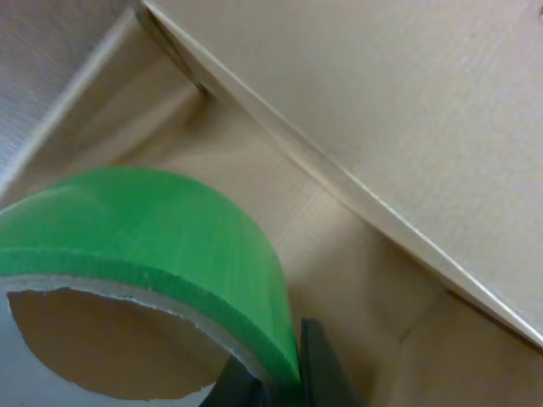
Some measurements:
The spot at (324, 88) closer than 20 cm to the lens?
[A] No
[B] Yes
[B]
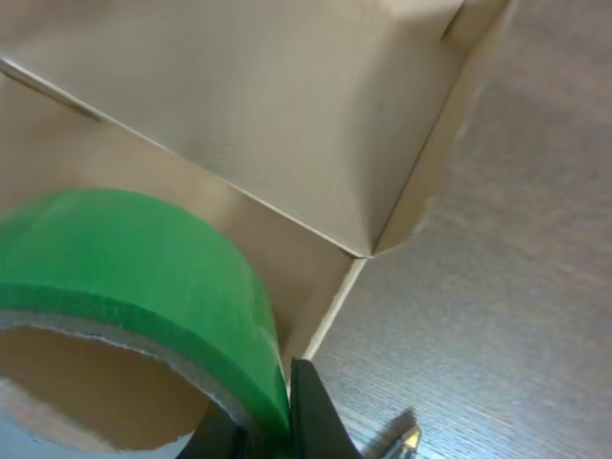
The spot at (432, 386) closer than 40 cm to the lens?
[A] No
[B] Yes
[B]
